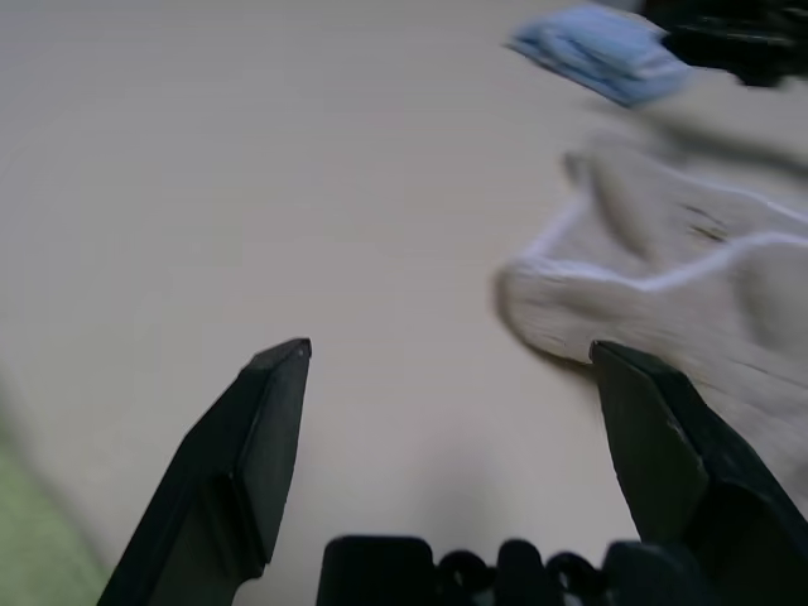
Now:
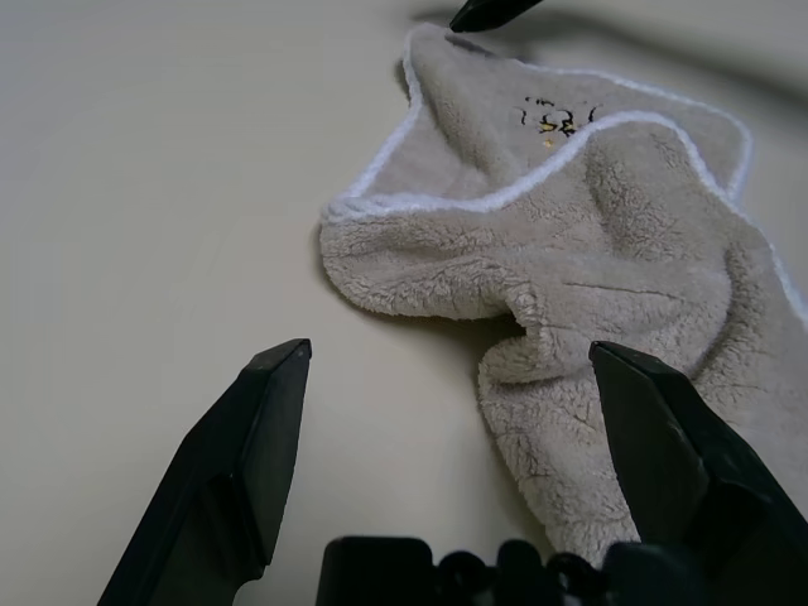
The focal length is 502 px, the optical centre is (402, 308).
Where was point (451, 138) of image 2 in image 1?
[614, 226]
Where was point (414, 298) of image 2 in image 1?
[584, 346]
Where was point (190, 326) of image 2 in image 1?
[396, 330]
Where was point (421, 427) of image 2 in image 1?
[574, 453]
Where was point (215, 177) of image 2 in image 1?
[419, 220]
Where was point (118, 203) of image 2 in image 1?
[344, 226]
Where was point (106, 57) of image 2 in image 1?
[340, 114]
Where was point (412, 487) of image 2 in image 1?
[563, 498]
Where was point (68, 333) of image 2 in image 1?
[306, 315]
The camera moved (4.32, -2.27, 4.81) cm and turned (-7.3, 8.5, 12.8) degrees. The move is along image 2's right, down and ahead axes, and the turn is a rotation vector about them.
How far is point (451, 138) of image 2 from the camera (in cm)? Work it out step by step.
Match in image 1: (614, 226)
Lens distortion: small
With the camera's turn undone = (614, 226) rotated by (7.3, -8.5, -12.8) degrees = (507, 128)
Disparity in x = 507 - 451 = 56 px
Pixels from centre = 507 - 402 = 105 px
Depth = (focal length * move right - pixels from centre * move ahead) / disparity = (502 * 4.32 - 105 * 4.81) / 56 = (2168.64 - 505.05) / 56 = 1663.59 / 56 = 29.7 cm
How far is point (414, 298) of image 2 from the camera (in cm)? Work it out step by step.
Match in image 1: (584, 346)
Lens distortion: small
With the camera's turn undone = (584, 346) rotated by (7.3, -8.5, -12.8) degrees = (501, 250)
Disparity in x = 501 - 414 = 87 px
Pixels from centre = 501 - 402 = 99 px
Depth = (focal length * move right - pixels from centre * move ahead) / disparity = (502 * 4.32 - 99 * 4.81) / 87 = (2168.64 - 476.19) / 87 = 1692.45 / 87 = 19.5 cm
